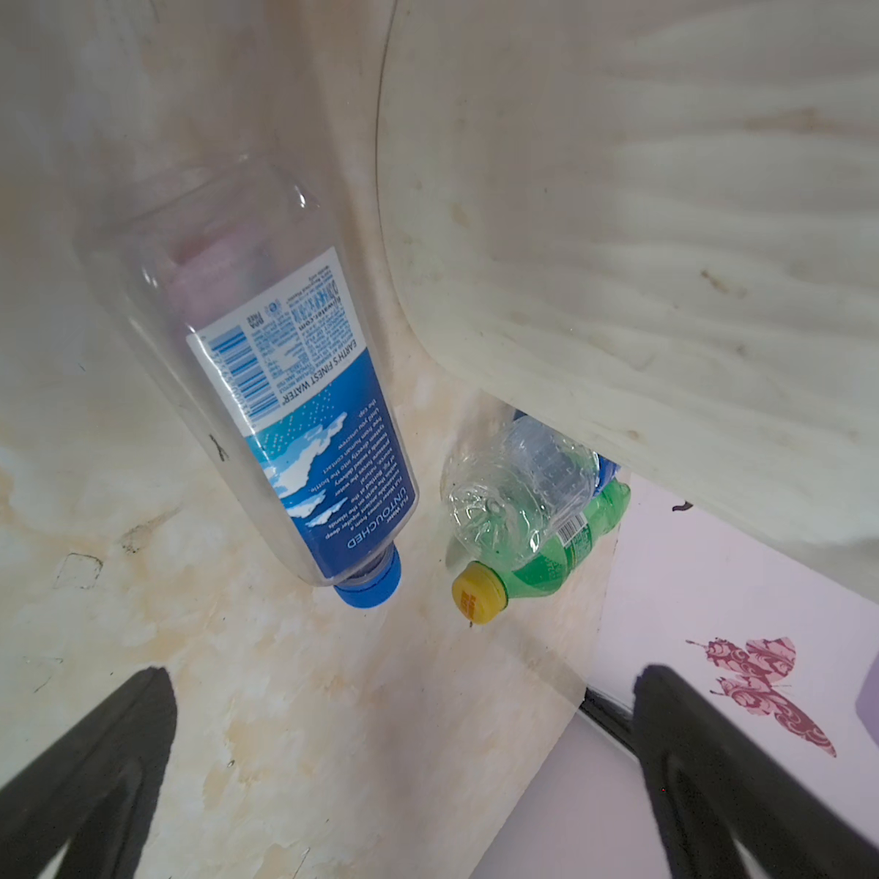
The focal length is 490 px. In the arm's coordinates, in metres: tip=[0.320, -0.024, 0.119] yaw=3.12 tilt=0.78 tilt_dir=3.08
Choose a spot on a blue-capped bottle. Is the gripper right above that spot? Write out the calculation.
Blue-capped bottle: pixel (289, 425)
Spot straight below the gripper: (160, 465)
Offset right in the picture: about 0.017 m
Offset up in the picture: about 0.028 m
Picture right, in the arm's axes = (cos(yaw), sin(yaw)) = (cos(3.12), sin(3.12)) = (-1.000, 0.022)
Picture up, in the arm's axes = (-sin(yaw), cos(yaw)) = (-0.022, -1.000)
Move = offset right * picture right + offset up * picture up = 0.017 * (-1.000, 0.022) + 0.028 * (-0.022, -1.000) = (-0.018, -0.028) m
Target = tip + move = (0.320, -0.024) + (-0.018, -0.028) = (0.302, -0.052) m
Length of the move = sqrt((-0.018)^2 + (-0.028)^2) = 0.033 m
Lined up (within 0.02 m)? 0.033 >= 0.02, so no
